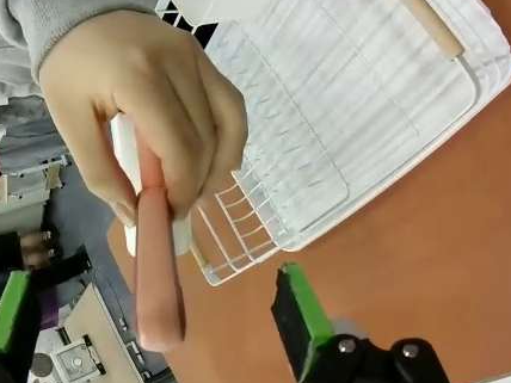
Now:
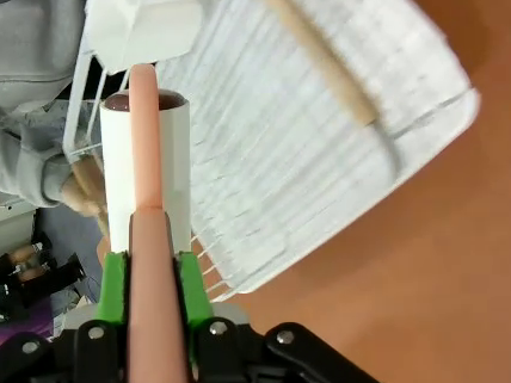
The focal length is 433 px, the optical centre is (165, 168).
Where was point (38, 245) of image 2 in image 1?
[47, 233]
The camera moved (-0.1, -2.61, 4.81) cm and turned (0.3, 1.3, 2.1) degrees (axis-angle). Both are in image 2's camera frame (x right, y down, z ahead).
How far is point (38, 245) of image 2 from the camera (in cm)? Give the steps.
In image 1: (47, 233)
Lens distortion: too large to triangulate
Depth ≈ 494.6 cm
